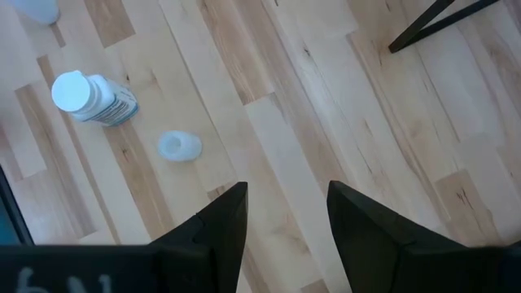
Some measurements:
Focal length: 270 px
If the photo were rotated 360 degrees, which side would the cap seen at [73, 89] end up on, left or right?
Left.
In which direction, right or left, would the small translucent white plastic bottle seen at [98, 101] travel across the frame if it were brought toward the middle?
Right.
